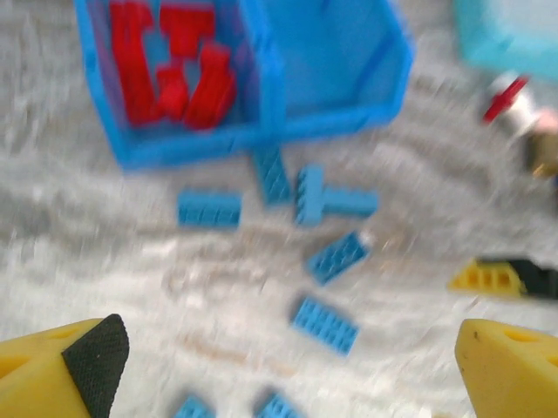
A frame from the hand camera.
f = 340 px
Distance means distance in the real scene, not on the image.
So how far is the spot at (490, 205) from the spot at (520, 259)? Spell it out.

Twenty-six centimetres.

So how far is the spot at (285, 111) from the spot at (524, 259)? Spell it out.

Thirty centimetres.

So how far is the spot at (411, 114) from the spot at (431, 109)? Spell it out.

Three centimetres.

